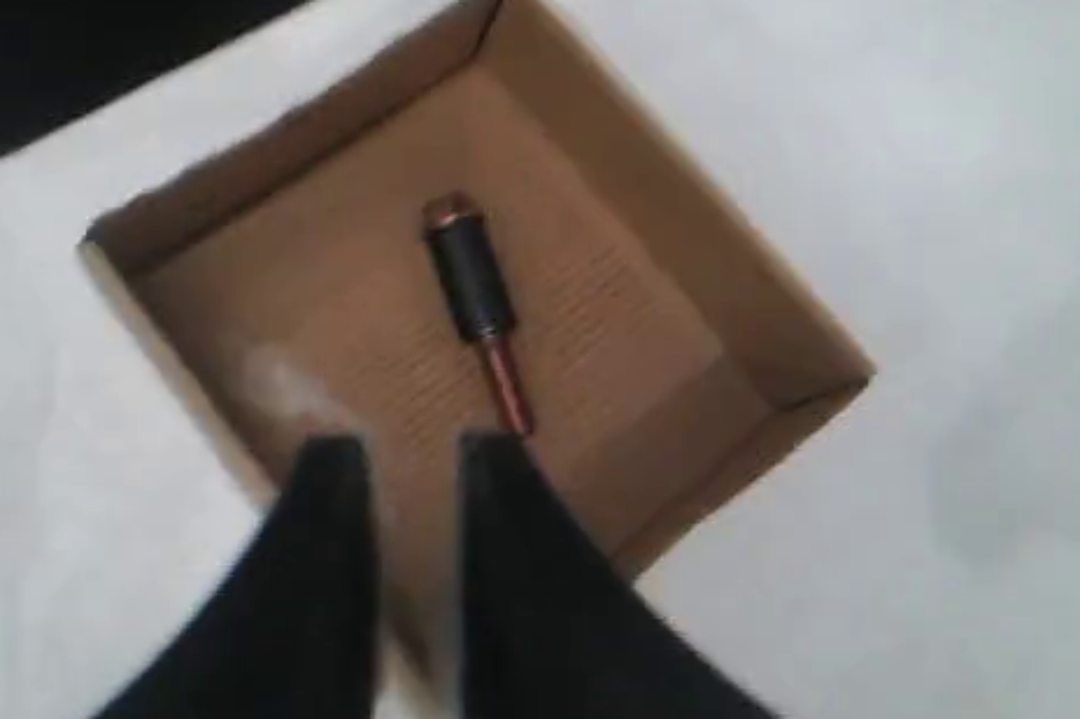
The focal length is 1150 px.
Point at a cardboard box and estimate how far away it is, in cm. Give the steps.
Pixel: (683, 236)
Endpoints: (300, 104), (658, 554)
Size in pixels = sqrt((658 - 300)**2 + (554 - 104)**2) = 575 px
Physical size ~ 16.9 cm
Distance = focal length * physical size / size in pixels = 1150 * 16.9 / 575 = 33.8 cm
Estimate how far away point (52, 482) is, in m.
0.341
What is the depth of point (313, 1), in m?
0.411
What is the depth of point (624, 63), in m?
0.419
